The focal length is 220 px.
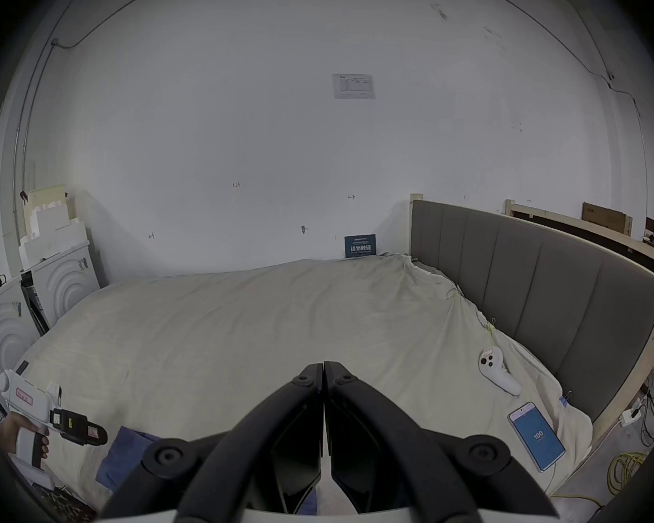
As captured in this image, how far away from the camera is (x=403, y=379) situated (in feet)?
1.32

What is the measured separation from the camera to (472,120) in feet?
3.37

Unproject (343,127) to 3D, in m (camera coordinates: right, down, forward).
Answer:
(0.086, -0.706, 1.032)

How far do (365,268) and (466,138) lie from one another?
1065 mm

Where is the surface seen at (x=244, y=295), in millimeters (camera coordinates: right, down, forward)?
(-331, 133, 837)

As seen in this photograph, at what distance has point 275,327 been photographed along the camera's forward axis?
0.62m

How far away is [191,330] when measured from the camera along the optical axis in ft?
1.98

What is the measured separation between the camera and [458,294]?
631 mm

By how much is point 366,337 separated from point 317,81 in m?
1.24

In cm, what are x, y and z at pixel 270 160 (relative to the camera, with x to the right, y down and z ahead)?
(-29.5, -52.9, 105.9)

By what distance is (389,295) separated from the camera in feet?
2.40

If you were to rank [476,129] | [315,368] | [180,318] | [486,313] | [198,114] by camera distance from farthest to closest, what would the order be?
[476,129]
[198,114]
[180,318]
[486,313]
[315,368]

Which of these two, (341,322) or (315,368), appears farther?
(341,322)

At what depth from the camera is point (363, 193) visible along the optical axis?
1.15 meters

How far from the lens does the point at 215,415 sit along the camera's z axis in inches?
13.21

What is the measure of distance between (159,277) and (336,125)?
134.7cm

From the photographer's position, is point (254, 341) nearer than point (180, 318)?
Yes

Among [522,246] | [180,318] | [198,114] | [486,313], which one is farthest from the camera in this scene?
[198,114]

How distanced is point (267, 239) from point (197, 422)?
0.98 meters

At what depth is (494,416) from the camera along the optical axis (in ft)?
0.87

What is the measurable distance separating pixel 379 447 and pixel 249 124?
4.238ft

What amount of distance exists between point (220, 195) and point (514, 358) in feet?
4.52

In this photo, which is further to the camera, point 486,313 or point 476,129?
point 476,129
